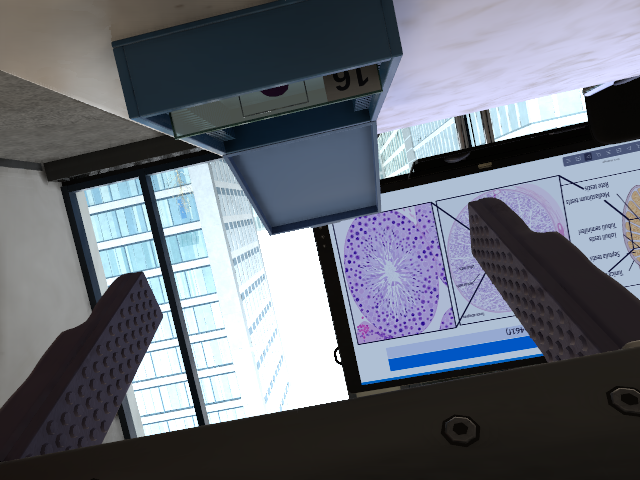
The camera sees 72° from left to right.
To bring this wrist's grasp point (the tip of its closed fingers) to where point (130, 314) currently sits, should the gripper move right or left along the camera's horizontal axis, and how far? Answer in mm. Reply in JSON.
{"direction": "left", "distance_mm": 55}

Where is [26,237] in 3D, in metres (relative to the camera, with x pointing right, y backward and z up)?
(-2.104, -3.173, 0.018)

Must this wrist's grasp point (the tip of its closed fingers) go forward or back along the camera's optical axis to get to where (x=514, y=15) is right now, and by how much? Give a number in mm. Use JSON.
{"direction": "forward", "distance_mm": 37}

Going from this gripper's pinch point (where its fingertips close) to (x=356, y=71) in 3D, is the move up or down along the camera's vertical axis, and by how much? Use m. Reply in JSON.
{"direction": "up", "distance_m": 0.066}

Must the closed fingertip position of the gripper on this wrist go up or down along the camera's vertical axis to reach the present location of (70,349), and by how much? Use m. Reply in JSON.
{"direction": "down", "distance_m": 0.021}

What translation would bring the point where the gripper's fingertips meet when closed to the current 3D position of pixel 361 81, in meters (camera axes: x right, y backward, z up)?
(0.019, -0.002, 0.063)

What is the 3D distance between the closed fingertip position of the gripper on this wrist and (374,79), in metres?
0.068

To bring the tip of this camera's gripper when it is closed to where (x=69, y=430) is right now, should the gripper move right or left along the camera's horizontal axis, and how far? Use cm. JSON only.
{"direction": "left", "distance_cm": 5.3}

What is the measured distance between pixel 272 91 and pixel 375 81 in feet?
0.119

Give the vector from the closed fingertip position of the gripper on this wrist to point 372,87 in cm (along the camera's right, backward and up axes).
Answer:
(2.3, -0.2, 6.1)

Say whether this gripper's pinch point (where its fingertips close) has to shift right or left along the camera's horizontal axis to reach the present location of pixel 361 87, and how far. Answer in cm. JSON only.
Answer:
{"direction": "right", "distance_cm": 1.9}

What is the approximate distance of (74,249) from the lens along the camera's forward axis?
12.109ft

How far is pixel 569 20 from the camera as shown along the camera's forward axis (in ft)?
0.701

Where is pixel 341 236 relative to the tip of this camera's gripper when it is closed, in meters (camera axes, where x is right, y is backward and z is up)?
(0.106, -1.941, 0.024)

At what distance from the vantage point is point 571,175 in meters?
1.958

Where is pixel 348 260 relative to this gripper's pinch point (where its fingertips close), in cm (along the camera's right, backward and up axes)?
(14.0, -194.8, -9.0)

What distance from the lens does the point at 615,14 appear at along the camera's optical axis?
0.220 m

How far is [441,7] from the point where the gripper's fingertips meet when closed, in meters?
0.107
